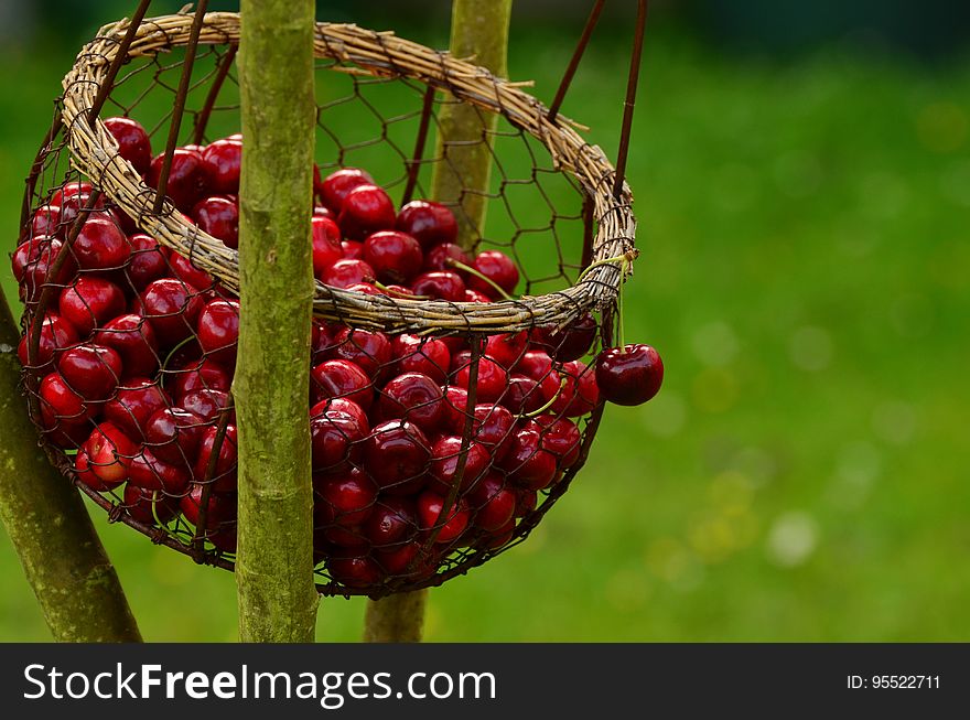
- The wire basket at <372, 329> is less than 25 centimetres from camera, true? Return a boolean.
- False
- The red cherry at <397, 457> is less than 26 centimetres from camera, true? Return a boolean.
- False
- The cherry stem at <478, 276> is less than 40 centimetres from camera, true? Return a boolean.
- False
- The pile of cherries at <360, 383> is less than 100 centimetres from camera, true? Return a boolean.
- True
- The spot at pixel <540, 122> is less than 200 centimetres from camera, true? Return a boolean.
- True
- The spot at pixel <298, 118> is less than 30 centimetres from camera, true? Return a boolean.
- False
